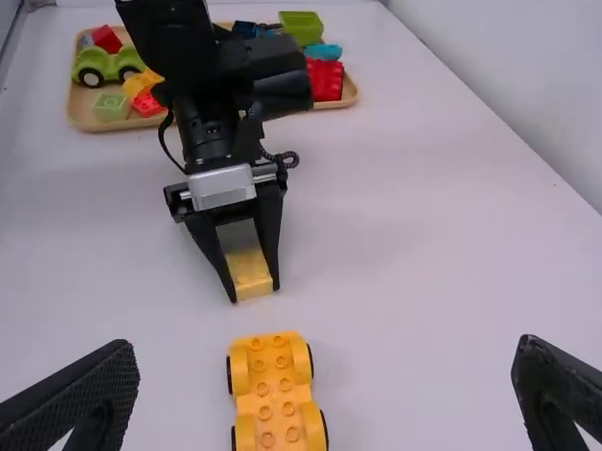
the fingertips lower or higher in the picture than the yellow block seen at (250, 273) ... lower
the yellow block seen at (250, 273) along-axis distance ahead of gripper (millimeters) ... 209
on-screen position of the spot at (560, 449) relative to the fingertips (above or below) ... below
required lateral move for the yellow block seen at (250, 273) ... left
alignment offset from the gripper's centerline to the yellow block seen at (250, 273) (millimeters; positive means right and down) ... [-62, 117]
